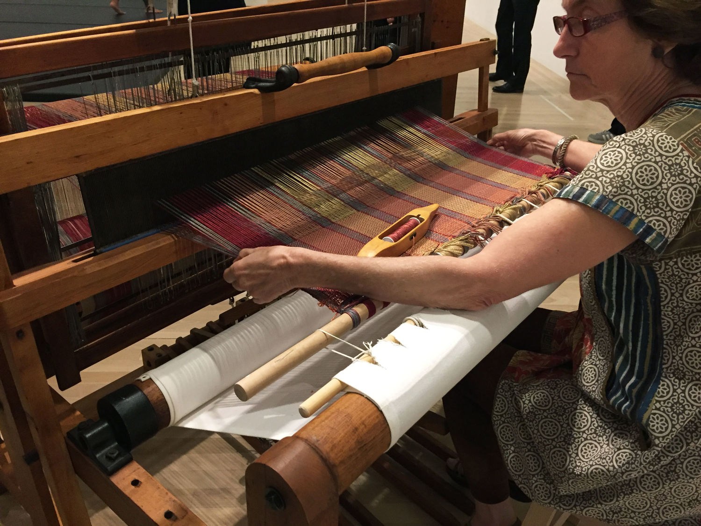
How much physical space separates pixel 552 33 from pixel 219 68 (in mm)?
3830

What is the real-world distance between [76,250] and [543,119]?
3.76 meters

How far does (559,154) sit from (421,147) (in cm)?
37

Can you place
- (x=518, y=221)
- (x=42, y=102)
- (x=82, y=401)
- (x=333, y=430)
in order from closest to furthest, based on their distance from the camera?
(x=333, y=430)
(x=518, y=221)
(x=42, y=102)
(x=82, y=401)

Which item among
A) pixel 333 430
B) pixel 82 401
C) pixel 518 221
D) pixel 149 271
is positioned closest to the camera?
pixel 333 430

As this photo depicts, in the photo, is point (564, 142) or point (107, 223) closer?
point (107, 223)

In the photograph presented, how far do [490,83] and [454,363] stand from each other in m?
4.89

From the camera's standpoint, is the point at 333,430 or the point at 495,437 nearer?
the point at 333,430

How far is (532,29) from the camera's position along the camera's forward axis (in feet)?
15.4

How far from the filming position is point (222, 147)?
1241 mm

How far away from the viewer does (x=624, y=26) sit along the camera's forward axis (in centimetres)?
89

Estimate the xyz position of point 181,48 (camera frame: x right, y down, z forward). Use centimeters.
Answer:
(-34, -43, 117)

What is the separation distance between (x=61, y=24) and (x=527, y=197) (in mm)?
1918

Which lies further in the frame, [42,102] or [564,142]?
[564,142]

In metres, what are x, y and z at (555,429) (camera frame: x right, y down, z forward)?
(0.37, 0.30, 1.04)

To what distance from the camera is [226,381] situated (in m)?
0.99

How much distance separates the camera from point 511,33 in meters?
4.89

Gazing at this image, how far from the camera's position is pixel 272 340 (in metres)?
1.06

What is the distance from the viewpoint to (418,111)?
5.75 feet

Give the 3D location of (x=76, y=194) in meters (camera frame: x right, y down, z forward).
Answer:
(-0.71, -0.18, 1.51)

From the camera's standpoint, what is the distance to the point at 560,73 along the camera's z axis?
188 inches

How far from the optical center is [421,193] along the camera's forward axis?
4.76 ft

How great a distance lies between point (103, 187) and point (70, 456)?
1.52 ft
